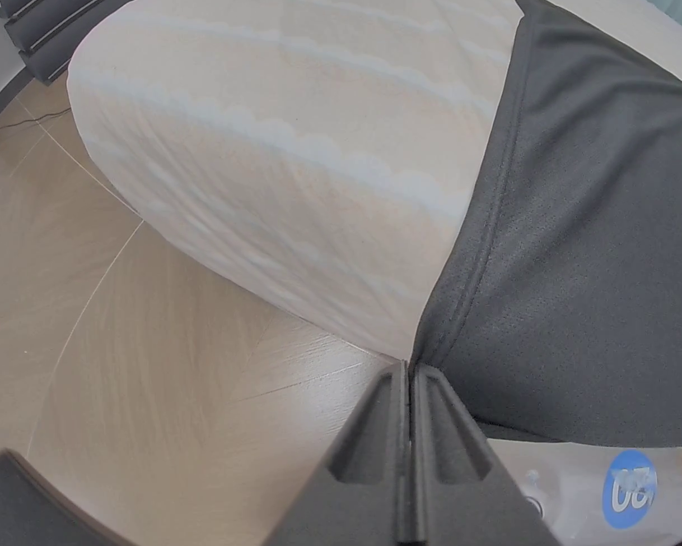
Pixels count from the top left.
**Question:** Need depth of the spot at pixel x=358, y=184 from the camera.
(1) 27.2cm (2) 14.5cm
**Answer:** 2

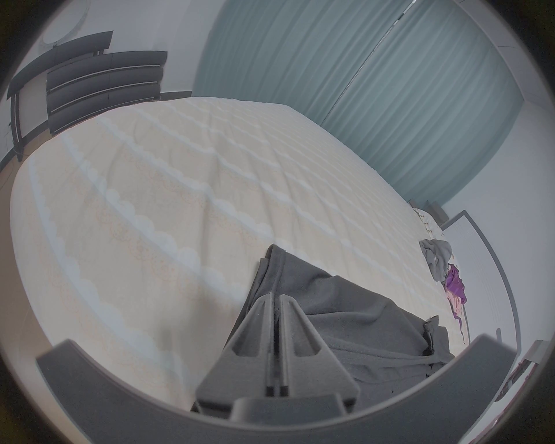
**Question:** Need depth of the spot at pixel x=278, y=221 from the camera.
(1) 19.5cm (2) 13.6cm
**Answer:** 1

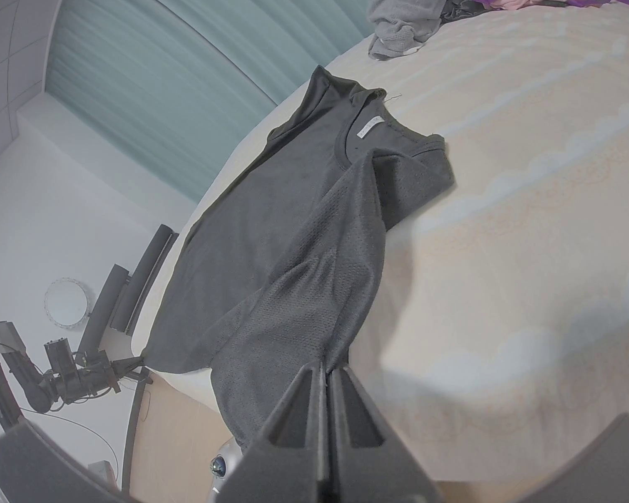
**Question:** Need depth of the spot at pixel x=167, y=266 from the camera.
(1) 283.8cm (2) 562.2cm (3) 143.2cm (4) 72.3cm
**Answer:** 4

